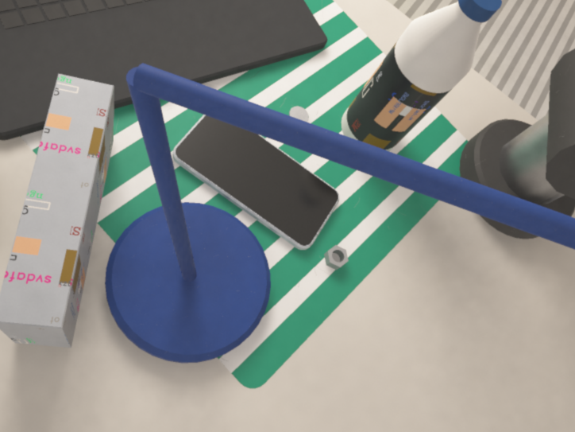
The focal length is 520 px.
(1) For this image, is the camera closer to the coin at 299,113 or not, when compared with the box at 59,217?
Solution: No
(2) Does the nut at 341,254 or the bottle at 420,68 sit farther from the camera?
Solution: nut
(3) Estimate the camera's range to point 124,127. I need it in m.
Solution: 0.488
